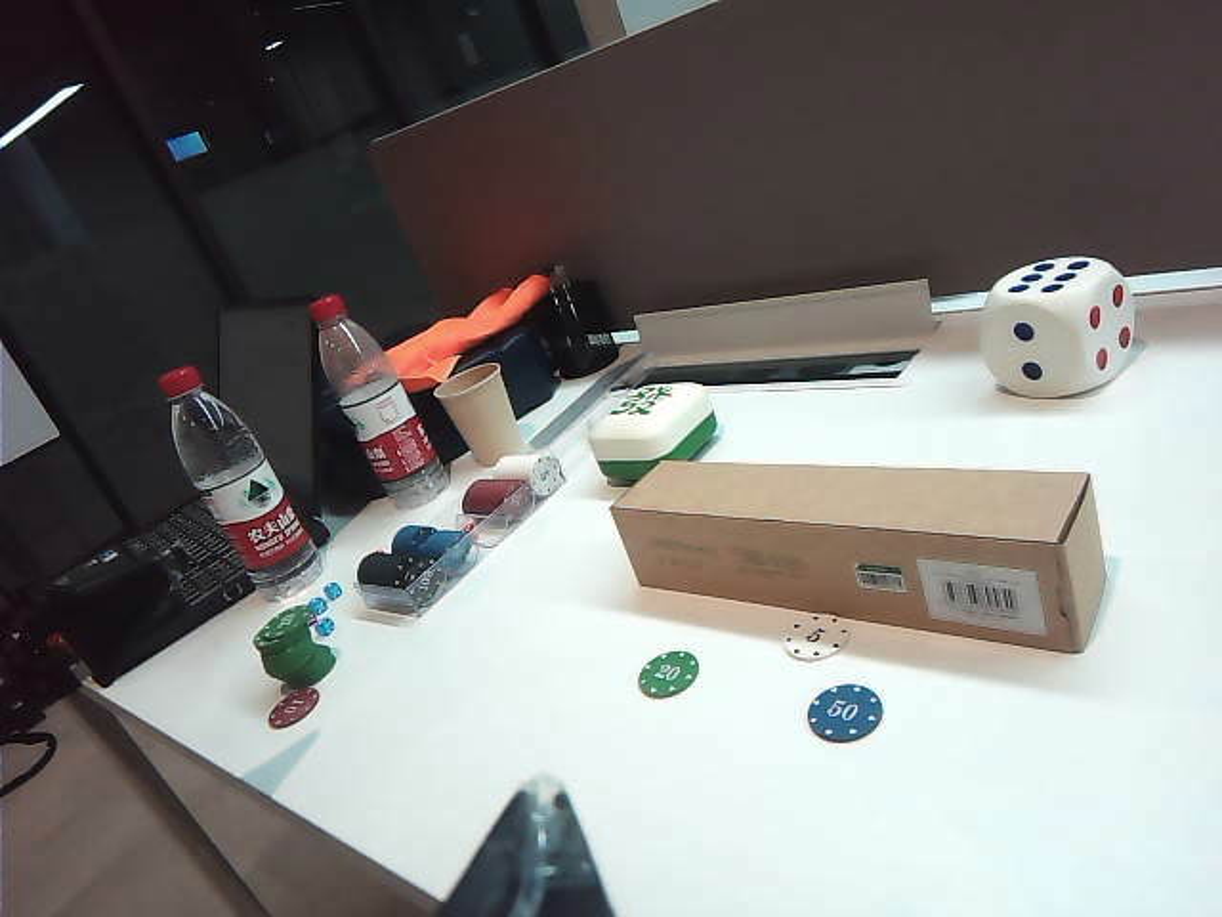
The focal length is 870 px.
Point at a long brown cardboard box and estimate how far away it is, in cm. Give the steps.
Location: (858, 545)
Edge pixels: (623, 544), (1104, 564)
Apparent size = sqrt((1104 - 623)^2 + (564 - 544)^2) = 481 px
Physical size: about 29.2 cm
Distance from the camera = focal length * physical size / apparent size = 870 * 29.2 / 481 = 52.8 cm
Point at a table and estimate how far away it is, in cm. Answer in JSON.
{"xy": [1070, 805], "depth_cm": 36.4}
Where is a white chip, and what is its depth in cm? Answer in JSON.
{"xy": [820, 635], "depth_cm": 50.8}
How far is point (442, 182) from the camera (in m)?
1.15
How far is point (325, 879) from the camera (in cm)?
136.9
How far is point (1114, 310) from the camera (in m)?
0.63
